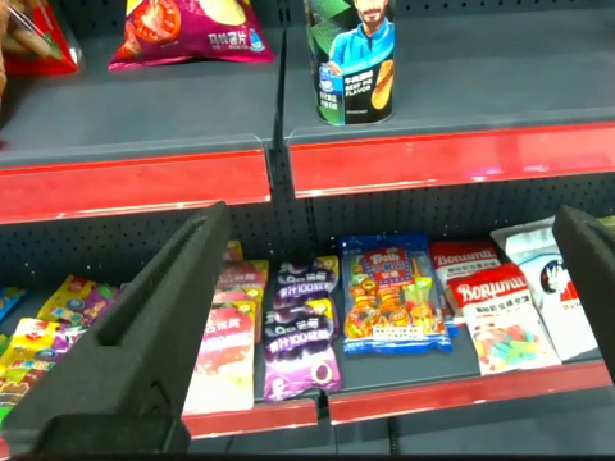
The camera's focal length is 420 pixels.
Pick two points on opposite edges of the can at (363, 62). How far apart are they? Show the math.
True size: about 6.0 cm
Opposite edges: (311, 62), (393, 62)
Apparent size = 393 - 311 = 82 px
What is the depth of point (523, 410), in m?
0.983
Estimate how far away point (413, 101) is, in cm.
35.4
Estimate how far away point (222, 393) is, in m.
0.591
